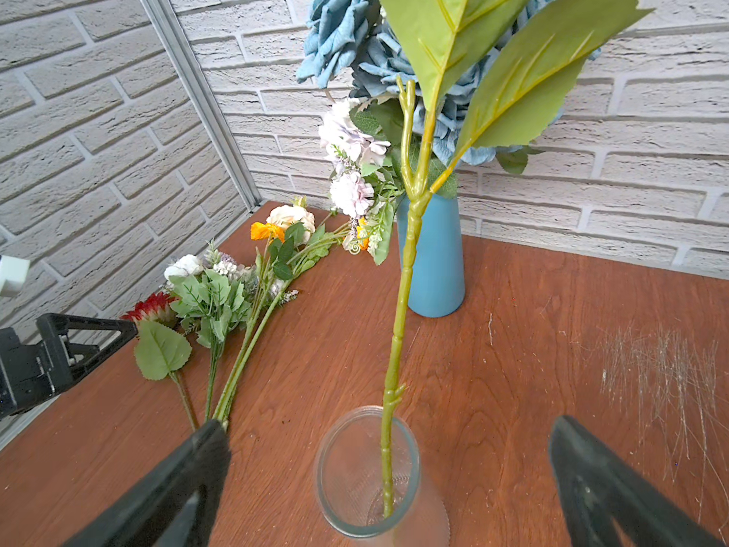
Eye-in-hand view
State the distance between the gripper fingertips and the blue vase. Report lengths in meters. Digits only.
0.378

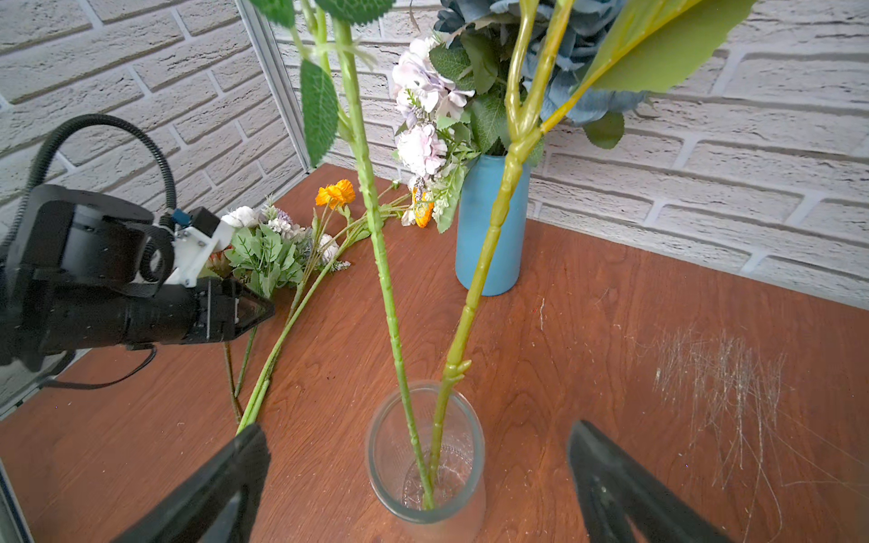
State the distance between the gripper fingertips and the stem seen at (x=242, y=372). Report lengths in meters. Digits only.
0.427

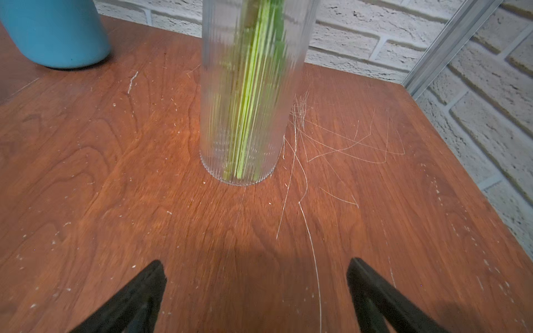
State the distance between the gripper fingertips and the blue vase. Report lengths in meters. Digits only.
0.325

